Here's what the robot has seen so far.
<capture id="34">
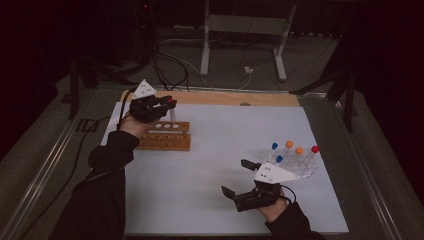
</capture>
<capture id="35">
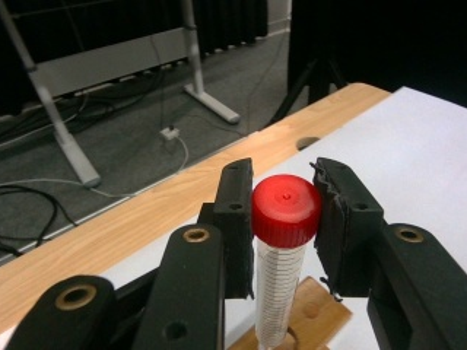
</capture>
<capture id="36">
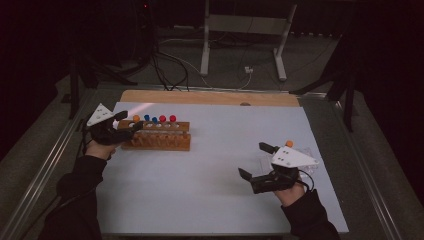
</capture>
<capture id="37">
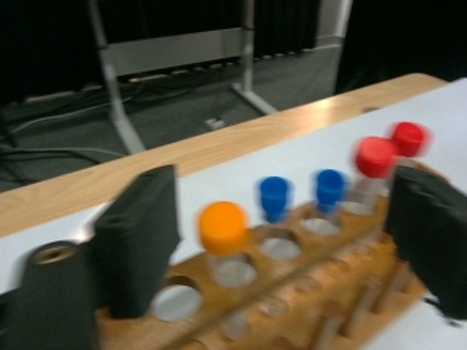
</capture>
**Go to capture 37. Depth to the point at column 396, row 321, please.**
22 cm

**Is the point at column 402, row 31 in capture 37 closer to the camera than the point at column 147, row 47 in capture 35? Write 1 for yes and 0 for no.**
1

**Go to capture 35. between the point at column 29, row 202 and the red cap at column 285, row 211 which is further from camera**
The point at column 29, row 202

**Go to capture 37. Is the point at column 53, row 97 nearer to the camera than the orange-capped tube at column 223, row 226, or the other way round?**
The orange-capped tube at column 223, row 226

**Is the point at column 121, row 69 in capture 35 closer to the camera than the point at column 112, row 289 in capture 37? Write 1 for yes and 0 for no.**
0

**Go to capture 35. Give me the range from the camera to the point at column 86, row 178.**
135 cm

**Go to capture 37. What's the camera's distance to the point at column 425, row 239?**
8 cm

